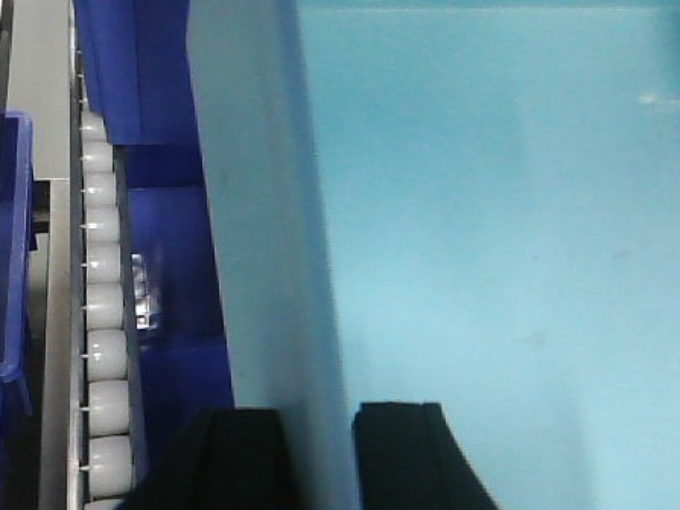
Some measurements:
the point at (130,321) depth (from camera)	49.4 centimeters.
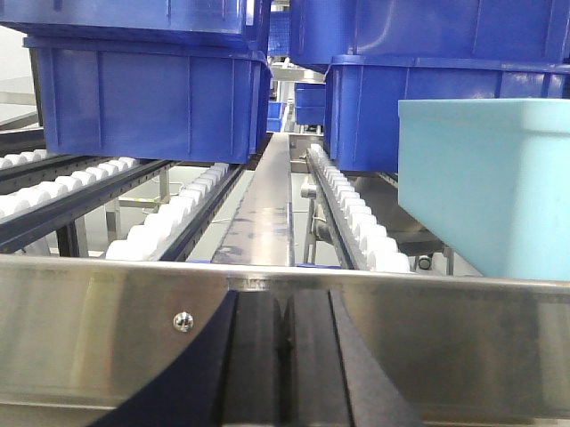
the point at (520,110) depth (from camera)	24.0 centimeters.
